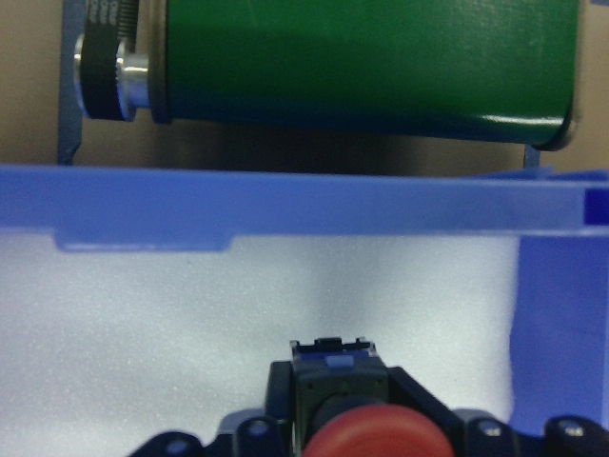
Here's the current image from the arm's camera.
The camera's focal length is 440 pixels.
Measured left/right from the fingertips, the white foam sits 95 mm to the left.
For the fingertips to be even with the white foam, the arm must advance 40 mm.
